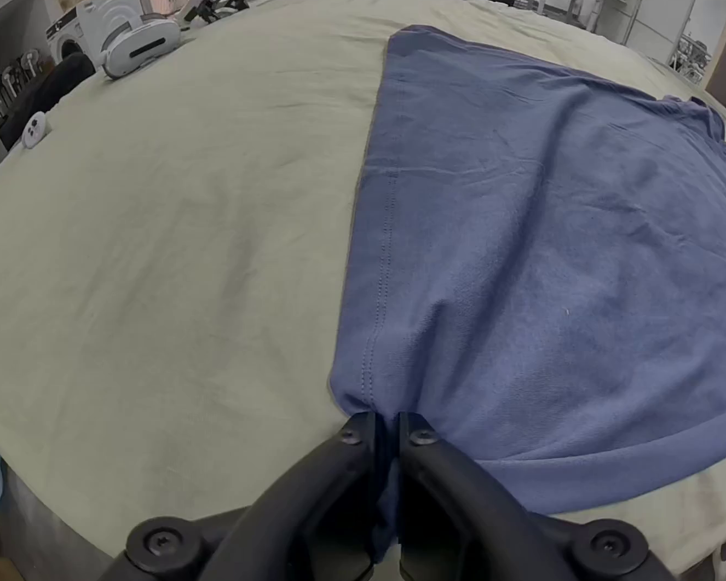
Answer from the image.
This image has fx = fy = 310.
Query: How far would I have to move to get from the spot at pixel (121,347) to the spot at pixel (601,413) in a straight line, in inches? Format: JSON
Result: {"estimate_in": 10}
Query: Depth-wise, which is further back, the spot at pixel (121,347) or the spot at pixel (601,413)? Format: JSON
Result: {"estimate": "spot at pixel (121,347)"}
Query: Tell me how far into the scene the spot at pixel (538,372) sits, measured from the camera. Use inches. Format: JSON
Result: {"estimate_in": 5}
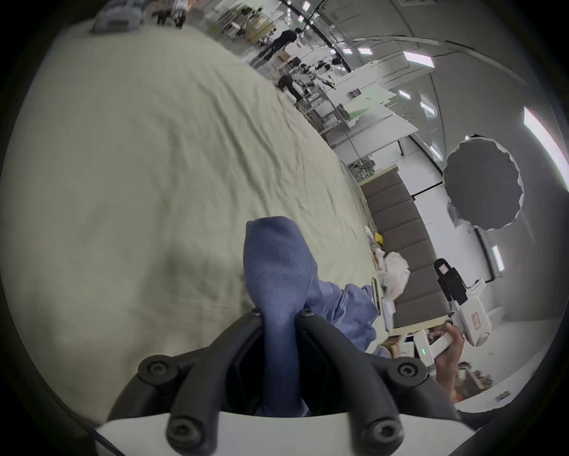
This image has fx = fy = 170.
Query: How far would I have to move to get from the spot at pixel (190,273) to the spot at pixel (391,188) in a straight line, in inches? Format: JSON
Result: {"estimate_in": 53}
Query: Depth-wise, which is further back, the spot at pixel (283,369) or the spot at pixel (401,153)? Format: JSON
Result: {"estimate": "spot at pixel (401,153)"}
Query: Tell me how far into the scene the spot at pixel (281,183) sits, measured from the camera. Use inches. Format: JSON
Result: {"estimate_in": 13}
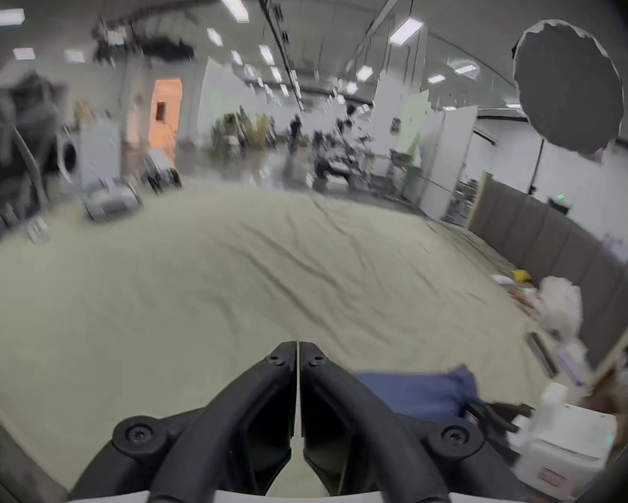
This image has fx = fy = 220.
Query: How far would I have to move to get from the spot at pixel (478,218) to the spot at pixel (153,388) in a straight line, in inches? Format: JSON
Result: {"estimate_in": 60}
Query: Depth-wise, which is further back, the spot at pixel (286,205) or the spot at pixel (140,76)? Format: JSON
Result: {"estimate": "spot at pixel (140,76)"}
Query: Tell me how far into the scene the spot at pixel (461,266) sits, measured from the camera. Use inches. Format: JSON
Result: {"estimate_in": 27}
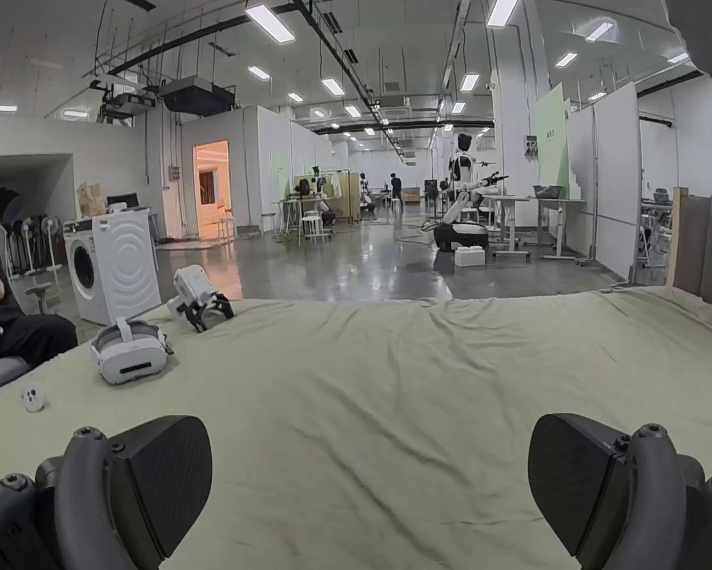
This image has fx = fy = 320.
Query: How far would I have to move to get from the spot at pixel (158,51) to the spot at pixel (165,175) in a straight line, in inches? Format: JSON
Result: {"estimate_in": 119}
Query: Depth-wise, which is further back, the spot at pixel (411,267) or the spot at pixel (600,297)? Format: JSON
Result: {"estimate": "spot at pixel (411,267)"}
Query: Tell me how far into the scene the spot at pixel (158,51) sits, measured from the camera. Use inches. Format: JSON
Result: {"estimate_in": 153}
